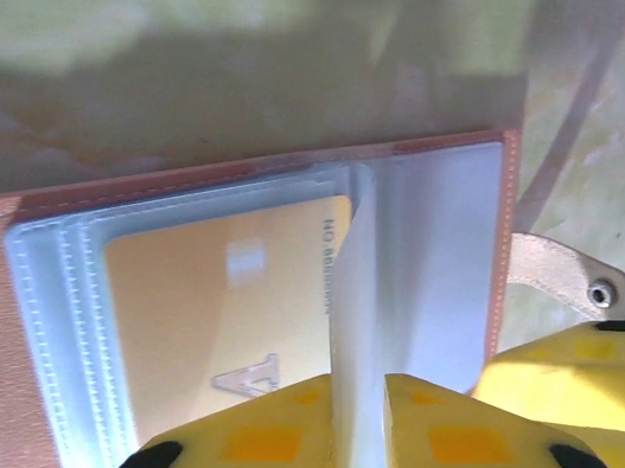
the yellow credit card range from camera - 10 centimetres
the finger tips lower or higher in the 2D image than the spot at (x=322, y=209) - lower
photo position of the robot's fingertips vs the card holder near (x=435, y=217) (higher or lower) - lower
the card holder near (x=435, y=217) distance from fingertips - 6 centimetres
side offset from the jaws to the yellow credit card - left by 3 centimetres
